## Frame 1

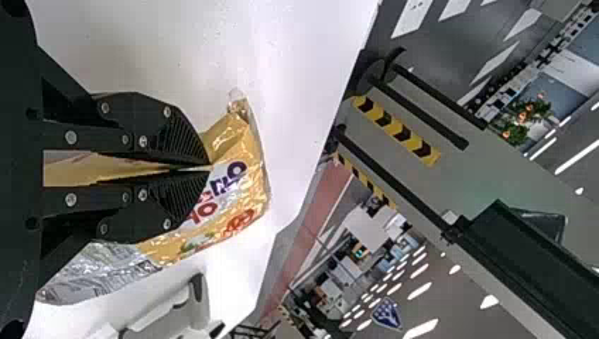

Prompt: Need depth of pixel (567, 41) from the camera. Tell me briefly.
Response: 10.56 m, roughly.

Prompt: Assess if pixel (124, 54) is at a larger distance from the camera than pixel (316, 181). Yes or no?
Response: no

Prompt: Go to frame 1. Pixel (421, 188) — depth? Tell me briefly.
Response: Maybe 2.37 m.

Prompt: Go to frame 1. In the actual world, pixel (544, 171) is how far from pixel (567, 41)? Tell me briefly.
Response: I get 11.85 m.

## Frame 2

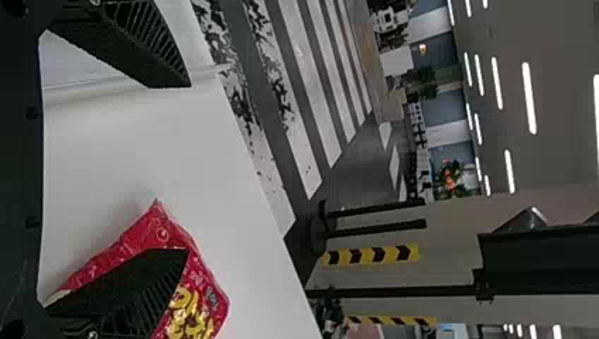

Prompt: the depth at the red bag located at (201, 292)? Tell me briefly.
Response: Approximately 0.35 m.

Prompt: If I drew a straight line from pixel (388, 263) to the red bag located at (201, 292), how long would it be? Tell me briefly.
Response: Approximately 2.27 m.

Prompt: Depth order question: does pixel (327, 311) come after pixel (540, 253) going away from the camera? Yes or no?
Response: yes

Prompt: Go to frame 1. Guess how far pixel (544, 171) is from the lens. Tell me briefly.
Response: Close to 2.40 m.

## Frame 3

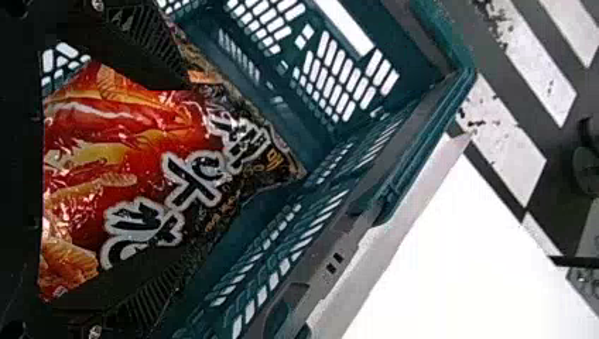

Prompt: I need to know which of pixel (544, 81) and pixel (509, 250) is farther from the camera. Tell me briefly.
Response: Pixel (544, 81) is further away.

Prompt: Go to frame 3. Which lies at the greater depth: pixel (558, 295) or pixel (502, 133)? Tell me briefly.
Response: Pixel (502, 133), I'd say.

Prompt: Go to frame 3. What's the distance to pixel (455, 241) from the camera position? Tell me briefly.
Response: Close to 0.36 m.

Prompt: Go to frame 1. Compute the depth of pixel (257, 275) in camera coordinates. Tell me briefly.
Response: Around 1.17 m.

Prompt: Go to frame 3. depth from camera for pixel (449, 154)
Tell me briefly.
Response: Close to 0.37 m.

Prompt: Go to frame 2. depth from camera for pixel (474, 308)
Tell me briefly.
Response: About 2.24 m.

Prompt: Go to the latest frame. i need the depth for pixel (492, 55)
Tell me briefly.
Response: I'd say 1.79 m.

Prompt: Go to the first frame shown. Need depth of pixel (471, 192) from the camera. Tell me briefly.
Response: Around 2.12 m.

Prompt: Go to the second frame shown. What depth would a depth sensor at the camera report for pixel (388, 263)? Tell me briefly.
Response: Pixel (388, 263) sits about 2.38 m away.

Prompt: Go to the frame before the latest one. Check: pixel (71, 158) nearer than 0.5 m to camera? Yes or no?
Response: yes

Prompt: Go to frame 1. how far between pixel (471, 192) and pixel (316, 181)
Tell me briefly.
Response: About 1.57 m apart.

